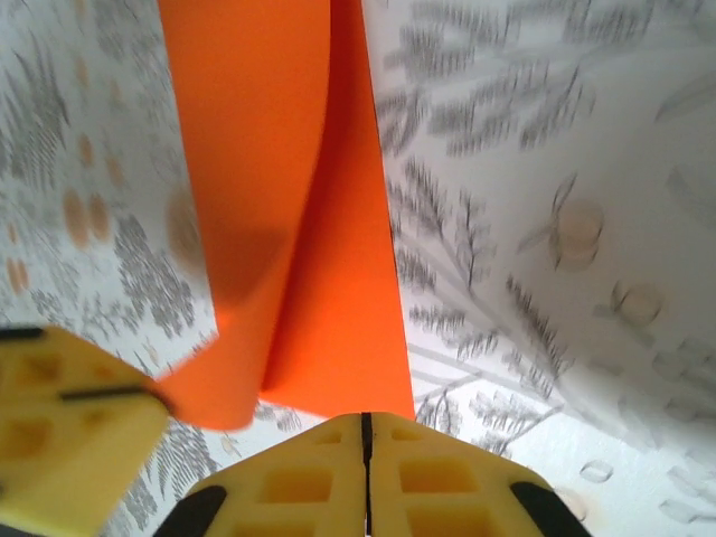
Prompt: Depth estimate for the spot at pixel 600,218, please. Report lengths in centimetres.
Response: Maybe 9.0 centimetres.

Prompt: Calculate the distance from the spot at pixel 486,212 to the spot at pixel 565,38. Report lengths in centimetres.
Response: roughly 3.9 centimetres

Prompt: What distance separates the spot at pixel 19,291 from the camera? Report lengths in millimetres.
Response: The depth is 431 millimetres.

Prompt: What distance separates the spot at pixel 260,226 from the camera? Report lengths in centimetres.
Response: Depth: 16.3 centimetres.

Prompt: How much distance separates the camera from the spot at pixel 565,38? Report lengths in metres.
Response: It's 0.088 metres away.

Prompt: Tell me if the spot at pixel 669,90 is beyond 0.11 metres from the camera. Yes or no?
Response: no

